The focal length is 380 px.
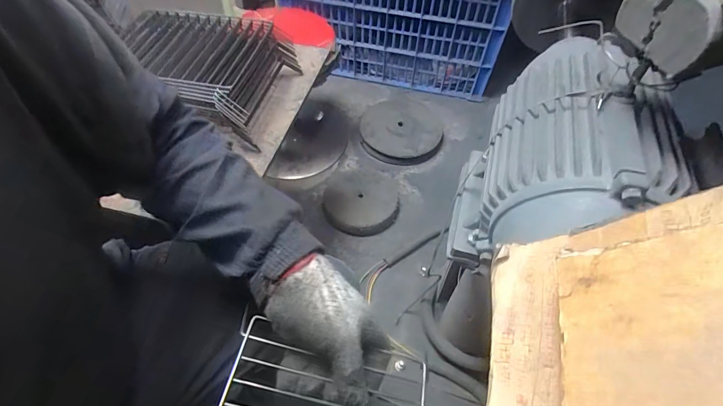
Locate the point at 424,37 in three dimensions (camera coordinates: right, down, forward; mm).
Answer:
(223, -587, 1367)

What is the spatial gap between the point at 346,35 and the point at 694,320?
146.2 cm

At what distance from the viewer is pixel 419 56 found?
4.774ft

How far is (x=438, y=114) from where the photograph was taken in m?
1.442

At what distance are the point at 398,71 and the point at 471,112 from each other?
0.335m

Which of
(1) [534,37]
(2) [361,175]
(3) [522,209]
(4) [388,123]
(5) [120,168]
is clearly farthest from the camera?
(4) [388,123]

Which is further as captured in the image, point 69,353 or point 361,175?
point 361,175

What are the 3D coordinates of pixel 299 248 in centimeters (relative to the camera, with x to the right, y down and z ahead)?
(-5.7, 4.2, 35.4)

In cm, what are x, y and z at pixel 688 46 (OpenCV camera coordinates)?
(24.5, -11.7, 28.8)

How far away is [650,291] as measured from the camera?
166 mm

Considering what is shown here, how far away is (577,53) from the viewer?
1.577 ft

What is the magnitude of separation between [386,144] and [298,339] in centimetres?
100.9

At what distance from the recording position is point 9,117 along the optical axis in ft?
0.749

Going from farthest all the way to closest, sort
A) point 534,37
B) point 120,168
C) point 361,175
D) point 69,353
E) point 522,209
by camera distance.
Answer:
point 361,175, point 534,37, point 522,209, point 120,168, point 69,353

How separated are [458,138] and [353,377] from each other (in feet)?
3.764

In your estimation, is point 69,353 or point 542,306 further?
point 69,353

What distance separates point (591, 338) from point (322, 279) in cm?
22.3

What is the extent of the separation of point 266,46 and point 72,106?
0.468m

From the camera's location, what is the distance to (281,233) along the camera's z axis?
0.358 meters

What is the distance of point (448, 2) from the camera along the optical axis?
127.2 cm

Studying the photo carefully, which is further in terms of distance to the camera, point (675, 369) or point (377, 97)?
point (377, 97)

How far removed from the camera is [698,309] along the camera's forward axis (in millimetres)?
149

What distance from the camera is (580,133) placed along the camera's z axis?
0.387 metres
